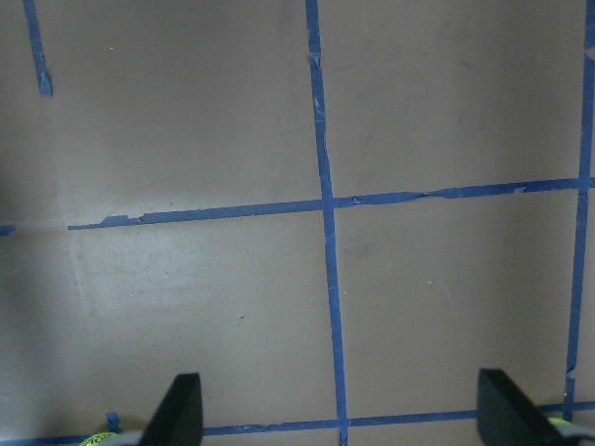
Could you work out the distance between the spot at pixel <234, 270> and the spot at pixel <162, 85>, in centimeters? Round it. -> 18 cm.
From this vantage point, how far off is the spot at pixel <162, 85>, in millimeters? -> 403 mm.
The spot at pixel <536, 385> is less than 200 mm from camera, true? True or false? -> False.
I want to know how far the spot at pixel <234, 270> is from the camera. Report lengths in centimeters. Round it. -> 44 cm.
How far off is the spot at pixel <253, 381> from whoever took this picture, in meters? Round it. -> 0.47 m.
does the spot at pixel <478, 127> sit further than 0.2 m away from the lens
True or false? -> True.
